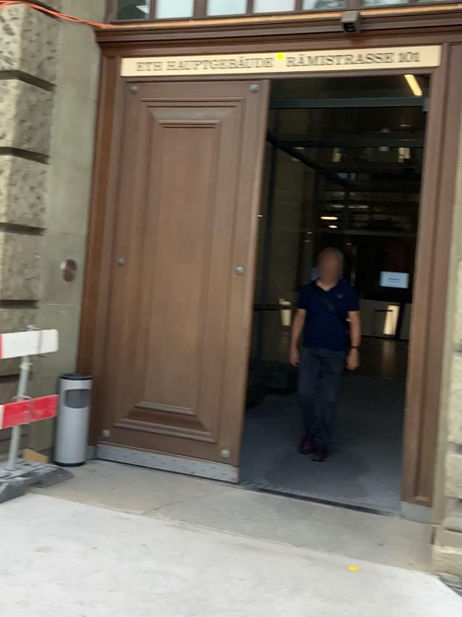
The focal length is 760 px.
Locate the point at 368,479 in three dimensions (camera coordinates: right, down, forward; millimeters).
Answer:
(899, 1114, 5049)

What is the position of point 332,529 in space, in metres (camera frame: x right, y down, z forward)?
(0.58, 1.26, 4.42)

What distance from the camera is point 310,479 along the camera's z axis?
5.04 meters

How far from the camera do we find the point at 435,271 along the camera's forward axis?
4.69m

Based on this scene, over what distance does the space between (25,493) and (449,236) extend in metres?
2.96

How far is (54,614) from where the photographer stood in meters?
3.30

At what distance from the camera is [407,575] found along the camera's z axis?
3.82 m

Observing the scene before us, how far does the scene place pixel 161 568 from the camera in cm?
381

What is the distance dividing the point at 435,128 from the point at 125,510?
10.1ft

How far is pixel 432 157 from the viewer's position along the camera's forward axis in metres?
4.90

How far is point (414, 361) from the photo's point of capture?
4.83 metres

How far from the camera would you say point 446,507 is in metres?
4.02

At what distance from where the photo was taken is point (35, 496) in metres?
4.68

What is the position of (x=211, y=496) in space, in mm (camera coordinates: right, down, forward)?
(-124, 1172, 4827)
